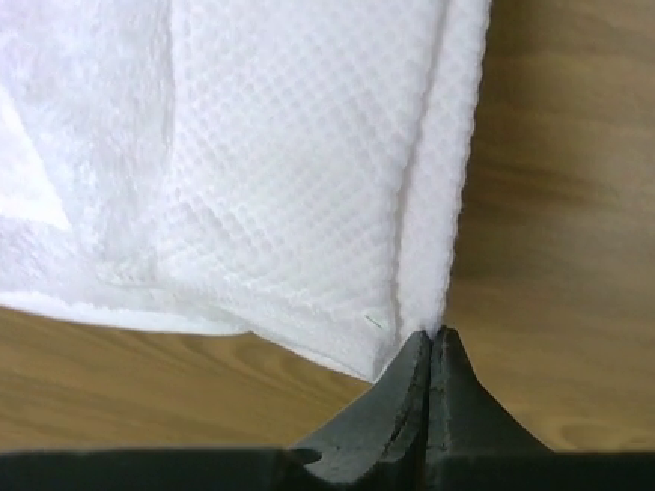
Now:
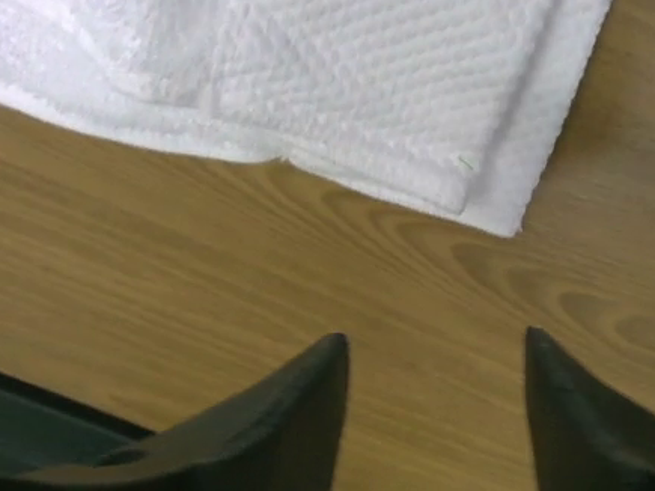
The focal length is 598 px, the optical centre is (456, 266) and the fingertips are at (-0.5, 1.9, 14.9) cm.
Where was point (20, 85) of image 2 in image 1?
[41, 290]
